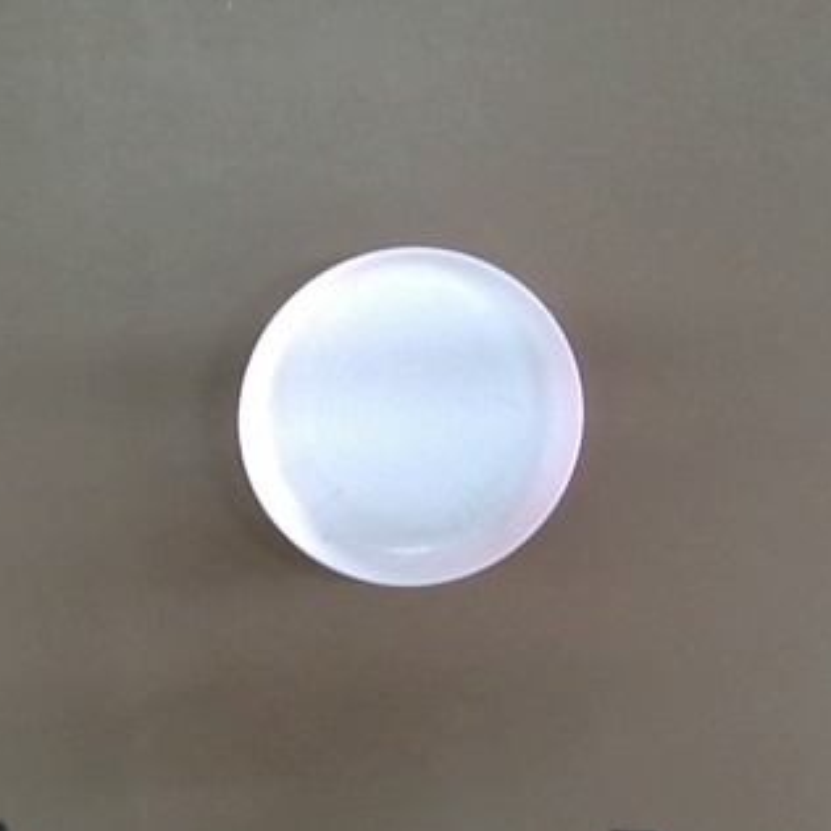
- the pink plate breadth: 18.7 cm
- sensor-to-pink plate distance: 56.1 cm
